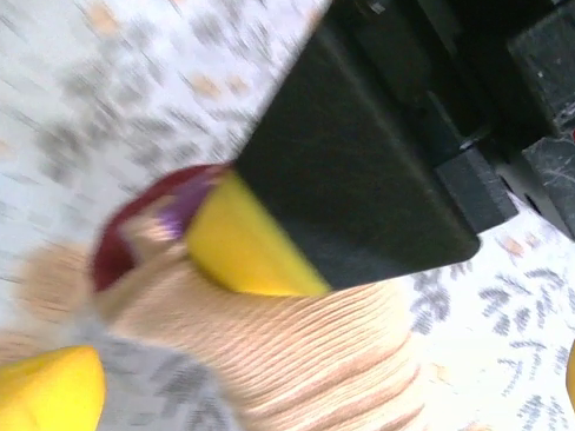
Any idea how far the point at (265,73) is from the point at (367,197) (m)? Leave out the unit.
0.193

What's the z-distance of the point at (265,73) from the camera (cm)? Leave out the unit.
26.4

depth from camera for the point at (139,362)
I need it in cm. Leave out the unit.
18.2

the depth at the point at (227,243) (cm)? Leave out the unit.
10.3

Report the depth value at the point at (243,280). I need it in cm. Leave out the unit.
10.9

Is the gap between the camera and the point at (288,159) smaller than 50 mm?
No.

